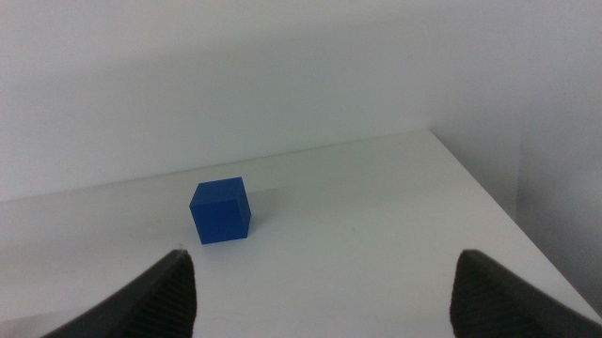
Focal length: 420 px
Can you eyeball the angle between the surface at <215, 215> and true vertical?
6 degrees
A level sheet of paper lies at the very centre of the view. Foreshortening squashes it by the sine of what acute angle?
26 degrees
